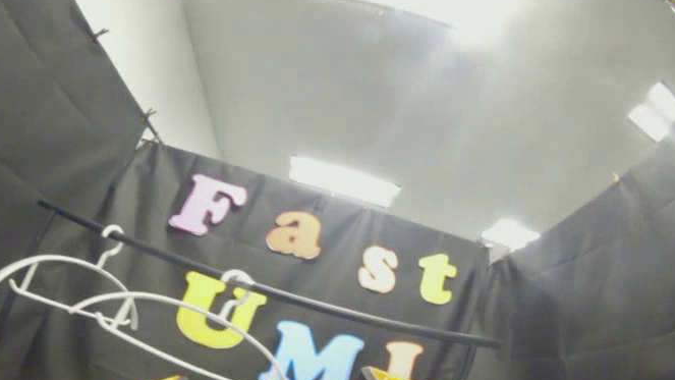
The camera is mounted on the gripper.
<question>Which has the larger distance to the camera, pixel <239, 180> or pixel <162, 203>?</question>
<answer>Pixel <239, 180></answer>
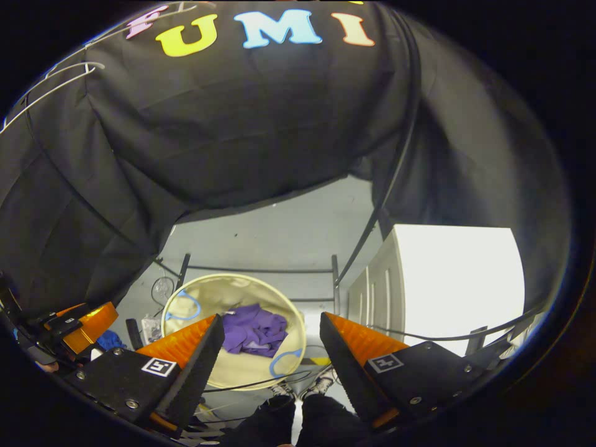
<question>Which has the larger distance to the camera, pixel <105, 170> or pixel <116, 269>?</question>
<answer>Pixel <116, 269></answer>
